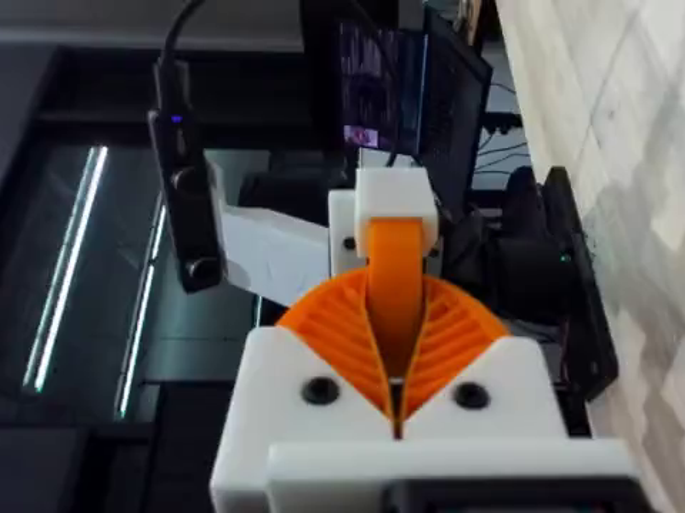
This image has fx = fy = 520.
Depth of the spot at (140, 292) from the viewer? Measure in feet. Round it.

10 ft.

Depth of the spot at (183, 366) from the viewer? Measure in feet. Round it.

10 ft.

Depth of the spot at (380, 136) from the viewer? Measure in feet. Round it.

4 ft.

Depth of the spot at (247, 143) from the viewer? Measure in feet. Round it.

11 ft.

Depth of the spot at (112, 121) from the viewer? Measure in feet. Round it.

11 ft.

